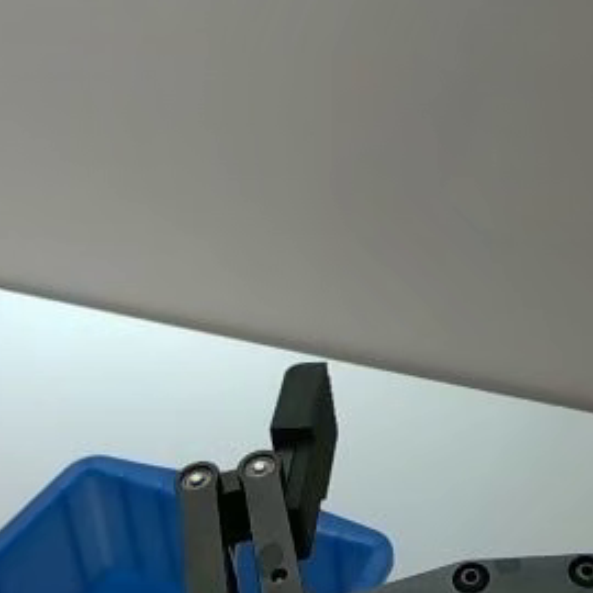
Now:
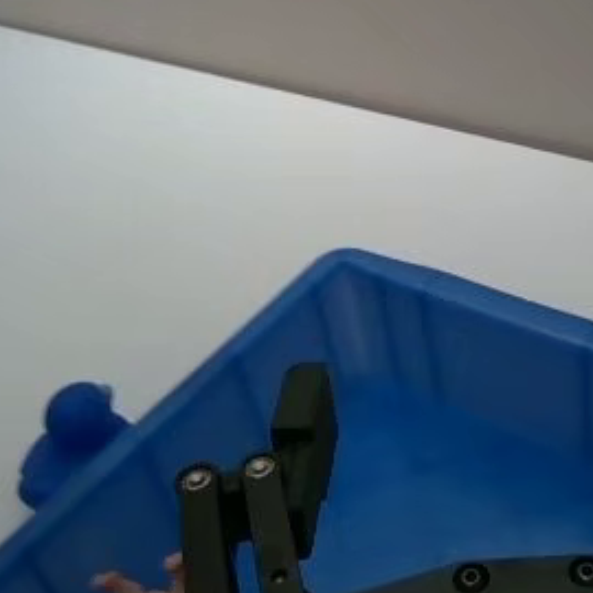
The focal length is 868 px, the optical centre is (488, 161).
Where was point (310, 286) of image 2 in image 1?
[60, 493]
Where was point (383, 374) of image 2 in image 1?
[126, 566]
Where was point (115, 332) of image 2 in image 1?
out of view
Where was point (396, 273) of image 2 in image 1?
[138, 475]
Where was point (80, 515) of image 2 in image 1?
out of view
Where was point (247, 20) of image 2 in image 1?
[7, 233]
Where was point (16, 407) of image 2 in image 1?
out of view
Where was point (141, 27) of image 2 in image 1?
out of view
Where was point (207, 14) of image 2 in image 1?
out of view
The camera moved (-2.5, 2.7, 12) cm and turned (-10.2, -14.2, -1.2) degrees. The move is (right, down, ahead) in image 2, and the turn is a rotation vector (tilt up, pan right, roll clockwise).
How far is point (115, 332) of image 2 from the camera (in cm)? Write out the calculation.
Same point in image 1: out of view, so can't triangulate
Estimated depth ≈ 45.5 cm
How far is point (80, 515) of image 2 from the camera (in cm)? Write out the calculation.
Same point in image 1: out of view, so can't triangulate
Estimated depth ≈ 28.3 cm
